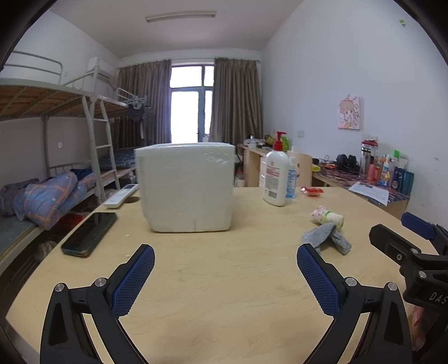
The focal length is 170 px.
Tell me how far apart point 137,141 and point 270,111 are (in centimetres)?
284.9

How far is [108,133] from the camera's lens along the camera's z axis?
1566 mm

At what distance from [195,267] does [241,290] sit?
0.08 meters

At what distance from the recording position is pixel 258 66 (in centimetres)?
311.0

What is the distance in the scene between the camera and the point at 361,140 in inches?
41.03

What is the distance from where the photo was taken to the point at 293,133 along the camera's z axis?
7.331 feet

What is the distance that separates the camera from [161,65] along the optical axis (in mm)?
2835

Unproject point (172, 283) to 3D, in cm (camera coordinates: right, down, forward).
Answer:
(-7.1, 11.8, 20.1)

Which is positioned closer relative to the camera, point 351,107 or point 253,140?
point 351,107

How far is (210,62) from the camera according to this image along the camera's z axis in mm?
3017

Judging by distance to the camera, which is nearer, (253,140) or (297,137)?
(297,137)

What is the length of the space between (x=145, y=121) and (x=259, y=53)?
3.05 metres

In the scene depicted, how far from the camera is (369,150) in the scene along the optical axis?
0.83m

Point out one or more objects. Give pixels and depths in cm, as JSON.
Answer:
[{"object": "black phone", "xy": [89, 234], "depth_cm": 26.1}, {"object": "sock", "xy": [324, 236], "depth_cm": 25.8}, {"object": "white remote", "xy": [121, 196], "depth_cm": 44.7}, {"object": "white foam box", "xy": [188, 188], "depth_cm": 29.3}]

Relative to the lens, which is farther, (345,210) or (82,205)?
(82,205)

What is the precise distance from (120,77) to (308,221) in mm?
4525

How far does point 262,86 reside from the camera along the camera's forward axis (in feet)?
10.64

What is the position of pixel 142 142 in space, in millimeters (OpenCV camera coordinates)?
(-1703, -1089, 3162)
